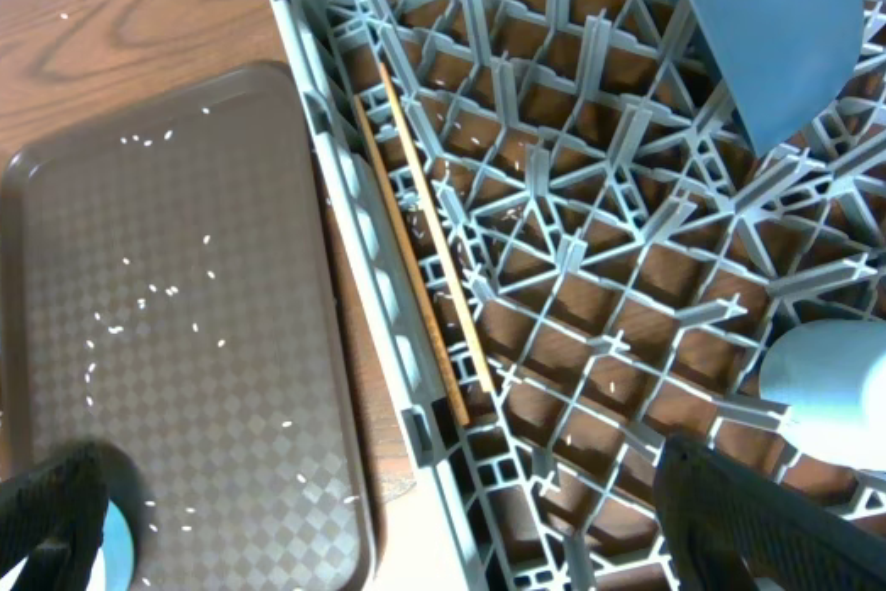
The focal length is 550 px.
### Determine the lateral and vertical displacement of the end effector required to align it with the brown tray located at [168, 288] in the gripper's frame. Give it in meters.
0.168 m to the left / 0.115 m down

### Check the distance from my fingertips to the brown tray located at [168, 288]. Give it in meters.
0.383 m

